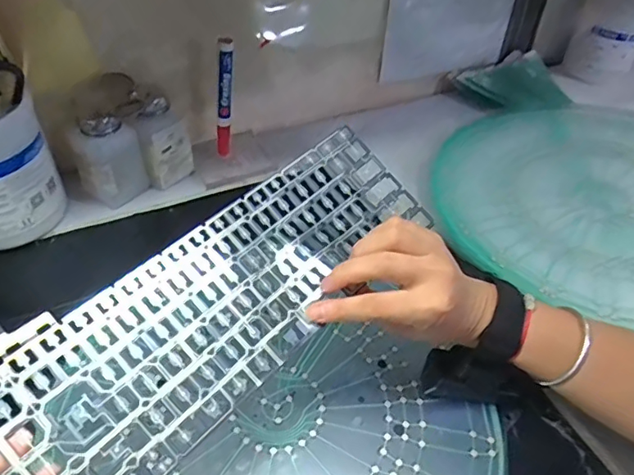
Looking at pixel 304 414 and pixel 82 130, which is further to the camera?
pixel 82 130

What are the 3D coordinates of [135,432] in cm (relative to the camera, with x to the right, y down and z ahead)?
(-10.1, 10.9, 29.6)

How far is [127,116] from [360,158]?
10.55 inches

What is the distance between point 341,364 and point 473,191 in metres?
0.25

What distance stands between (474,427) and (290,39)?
49.1 centimetres

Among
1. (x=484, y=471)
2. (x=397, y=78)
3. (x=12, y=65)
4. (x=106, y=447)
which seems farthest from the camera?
(x=397, y=78)

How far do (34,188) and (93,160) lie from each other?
0.201 feet

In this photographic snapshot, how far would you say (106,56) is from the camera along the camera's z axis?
21.29 inches

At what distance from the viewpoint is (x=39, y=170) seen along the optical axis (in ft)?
1.63

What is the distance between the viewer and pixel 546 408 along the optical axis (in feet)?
1.37

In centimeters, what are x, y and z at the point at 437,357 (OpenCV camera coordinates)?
(9.7, 9.6, 42.4)

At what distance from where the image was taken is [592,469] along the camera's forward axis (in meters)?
0.39

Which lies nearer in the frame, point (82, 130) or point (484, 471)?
point (484, 471)

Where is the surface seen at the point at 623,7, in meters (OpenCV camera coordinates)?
(0.409, -0.307, 0.707)

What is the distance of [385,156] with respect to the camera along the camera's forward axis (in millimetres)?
703

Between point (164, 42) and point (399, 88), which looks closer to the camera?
point (164, 42)

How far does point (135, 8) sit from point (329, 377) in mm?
402

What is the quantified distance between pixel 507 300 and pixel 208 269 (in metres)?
0.22

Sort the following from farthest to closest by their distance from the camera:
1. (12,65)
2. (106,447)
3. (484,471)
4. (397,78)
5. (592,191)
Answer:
(397,78), (592,191), (12,65), (484,471), (106,447)

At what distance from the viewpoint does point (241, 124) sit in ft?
2.30

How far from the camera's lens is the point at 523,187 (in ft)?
1.93

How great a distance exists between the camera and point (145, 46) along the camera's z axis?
1.842 ft

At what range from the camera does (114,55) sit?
54.4 centimetres
